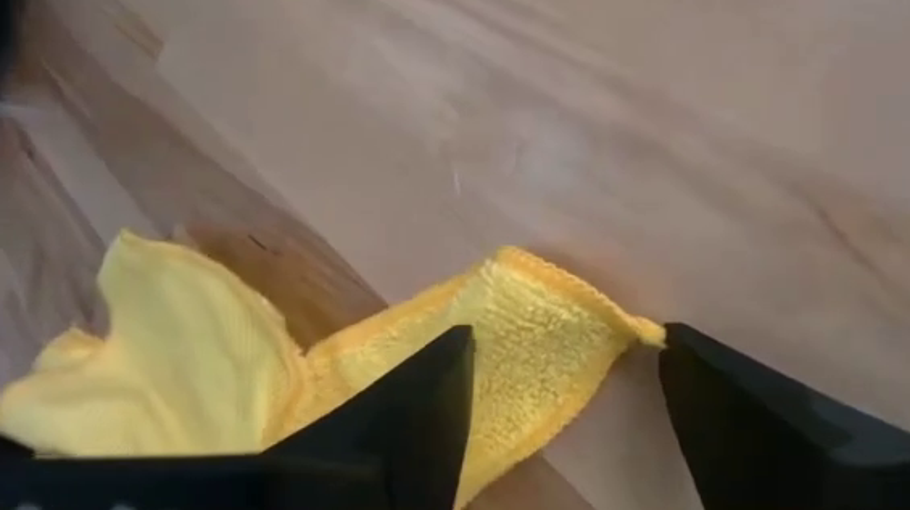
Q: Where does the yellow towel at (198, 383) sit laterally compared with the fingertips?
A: 5 inches left
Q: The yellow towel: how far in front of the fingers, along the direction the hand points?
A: Approximately 2 inches
